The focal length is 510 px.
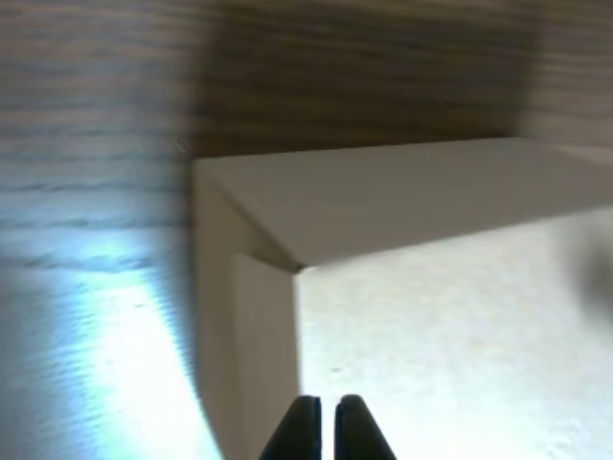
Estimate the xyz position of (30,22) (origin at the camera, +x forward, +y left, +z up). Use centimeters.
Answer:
(16.6, 8.8, 6.6)

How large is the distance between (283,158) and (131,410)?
5.65 inches

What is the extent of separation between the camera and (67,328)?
0.704 feet

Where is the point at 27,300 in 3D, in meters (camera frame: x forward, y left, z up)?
(0.202, 0.110, -0.028)

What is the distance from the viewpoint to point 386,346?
153mm

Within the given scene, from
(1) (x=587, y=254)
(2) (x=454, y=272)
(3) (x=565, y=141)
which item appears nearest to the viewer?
(2) (x=454, y=272)

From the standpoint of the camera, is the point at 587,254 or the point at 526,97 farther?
the point at 526,97

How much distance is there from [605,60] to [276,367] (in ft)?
0.924

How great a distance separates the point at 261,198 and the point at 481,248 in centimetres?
7.4

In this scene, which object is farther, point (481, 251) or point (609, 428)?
point (609, 428)

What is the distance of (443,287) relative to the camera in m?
0.157

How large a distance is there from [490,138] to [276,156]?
13.4cm

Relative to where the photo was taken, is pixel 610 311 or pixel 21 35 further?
pixel 610 311

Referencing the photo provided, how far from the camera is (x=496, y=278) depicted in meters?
0.168

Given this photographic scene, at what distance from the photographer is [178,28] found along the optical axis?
0.187 m

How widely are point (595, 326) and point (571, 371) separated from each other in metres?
0.021

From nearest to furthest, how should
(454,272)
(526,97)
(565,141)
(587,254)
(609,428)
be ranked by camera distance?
(454,272)
(587,254)
(609,428)
(526,97)
(565,141)

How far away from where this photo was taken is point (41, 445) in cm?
23.2

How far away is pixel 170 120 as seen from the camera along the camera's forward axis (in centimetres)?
19.9

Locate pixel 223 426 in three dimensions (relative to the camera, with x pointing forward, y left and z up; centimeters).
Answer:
(23.0, 3.8, -9.0)

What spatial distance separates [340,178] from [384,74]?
67 millimetres

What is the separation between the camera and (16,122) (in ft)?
0.576

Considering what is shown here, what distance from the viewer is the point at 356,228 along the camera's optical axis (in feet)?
0.503
